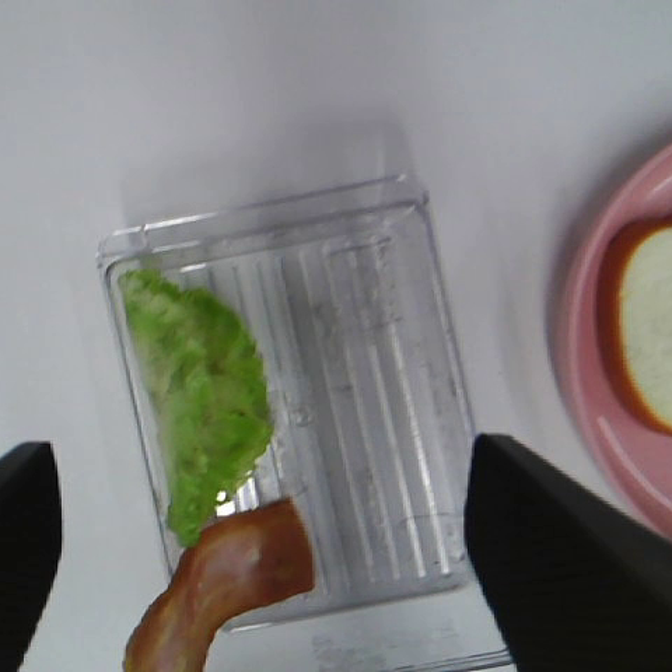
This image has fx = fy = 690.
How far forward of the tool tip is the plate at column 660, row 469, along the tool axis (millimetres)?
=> approximately 161 mm
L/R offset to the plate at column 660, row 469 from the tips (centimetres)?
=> right by 18.1 cm
